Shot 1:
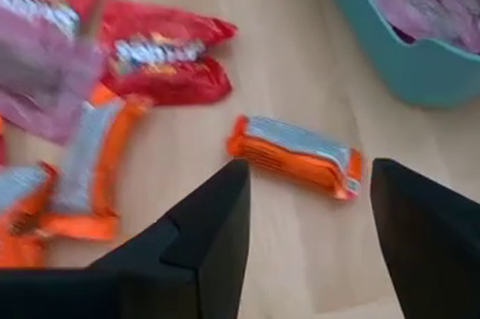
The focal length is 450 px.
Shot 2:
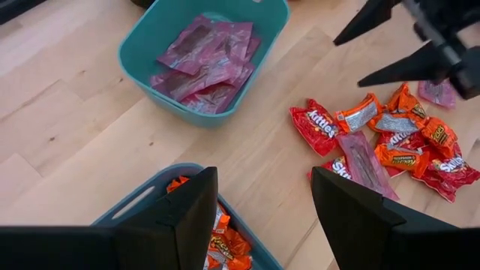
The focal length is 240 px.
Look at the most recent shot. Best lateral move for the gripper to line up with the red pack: right.
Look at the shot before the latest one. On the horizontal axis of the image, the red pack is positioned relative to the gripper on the left.
